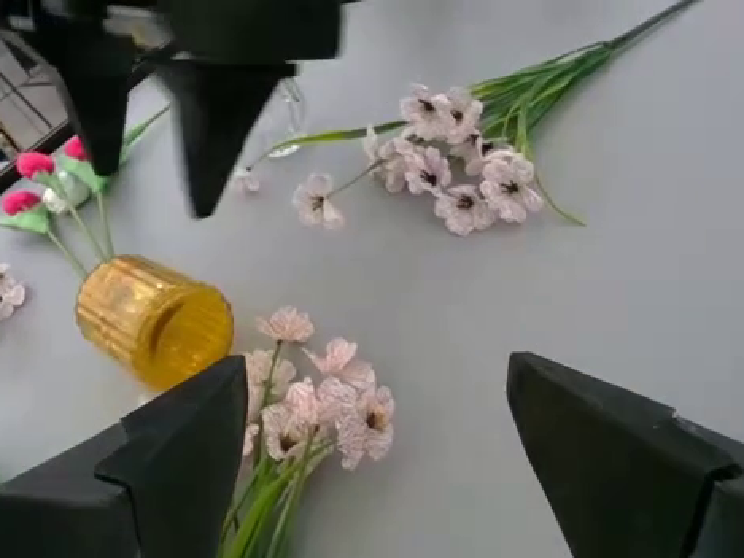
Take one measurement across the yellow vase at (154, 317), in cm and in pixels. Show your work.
True span ≈ 5.4 cm
Opposite edges: (121, 362), (186, 276)
Span in the image = √((186 − 121)² + (362 − 276)²) = 108 px
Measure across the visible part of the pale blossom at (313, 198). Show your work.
True span ≈ 3.0 cm
Opposite edges: (308, 180), (323, 227)
Span in the image = √((323 − 308)² + (227 − 180)²) = 49 px
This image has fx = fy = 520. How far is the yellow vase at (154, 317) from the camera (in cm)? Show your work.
Depth = focal length × true span ÷ span in the image = 520 × 5.4 ÷ 108 = 26.0 cm
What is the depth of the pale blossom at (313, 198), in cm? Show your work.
Depth = focal length × true span ÷ span in the image = 520 × 3.0 ÷ 49 = 31.8 cm
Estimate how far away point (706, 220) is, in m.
0.249
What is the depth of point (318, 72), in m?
0.519
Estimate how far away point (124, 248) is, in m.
0.414
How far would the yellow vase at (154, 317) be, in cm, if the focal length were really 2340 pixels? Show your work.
Depth = focal length × true span ÷ span in the image = 2340 × 5.4 ÷ 108 = 117.0 cm
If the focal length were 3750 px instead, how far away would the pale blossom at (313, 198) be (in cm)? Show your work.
Depth = focal length × true span ÷ span in the image = 3750 × 3.0 ÷ 49 = 229.6 cm
